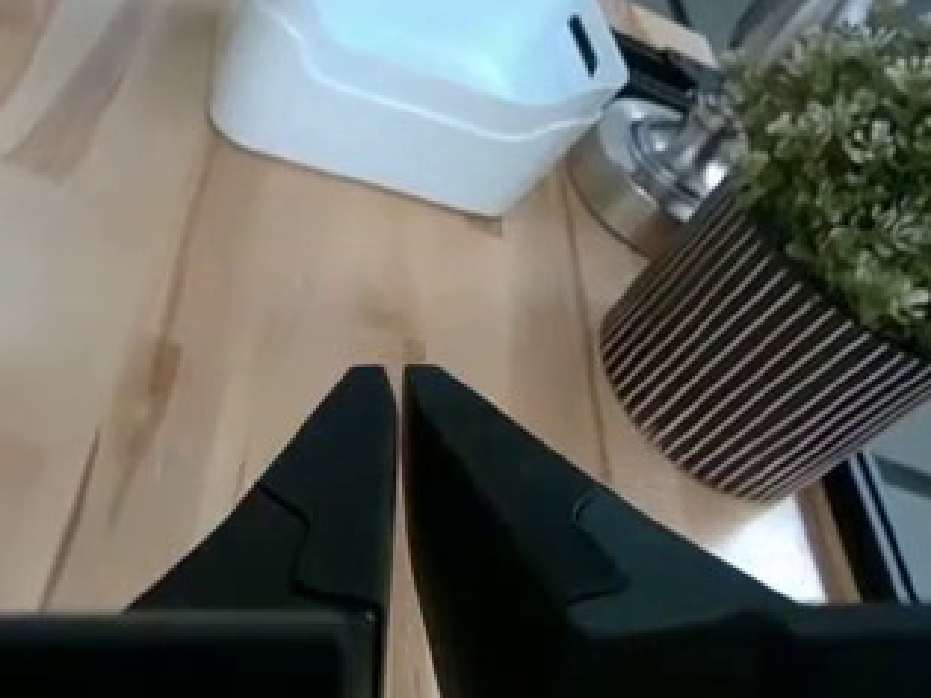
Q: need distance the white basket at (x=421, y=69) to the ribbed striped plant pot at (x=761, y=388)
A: 8.1 in.
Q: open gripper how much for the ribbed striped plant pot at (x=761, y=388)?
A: 4.7 in.
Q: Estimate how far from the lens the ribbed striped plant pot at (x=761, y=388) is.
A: 16.4 in.
